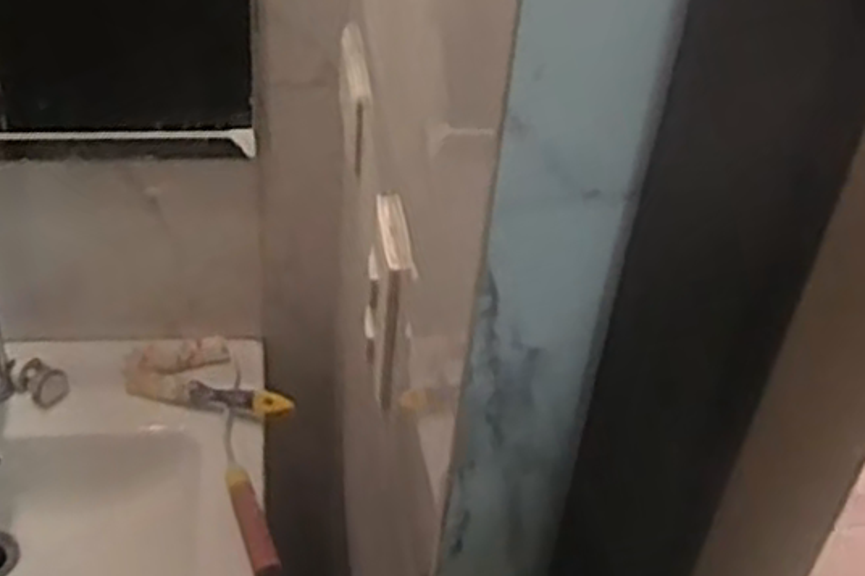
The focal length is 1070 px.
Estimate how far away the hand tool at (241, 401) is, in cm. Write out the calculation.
Edges: (187, 392), (294, 407)
Actual size across the view ≈ 10.7 cm
Apparent size = √((294 - 187)² + (407 - 392)²) = 108 px
Distance from the camera = focal length × actual size / apparent size = 1070 × 10.7 / 108 = 106.0 cm
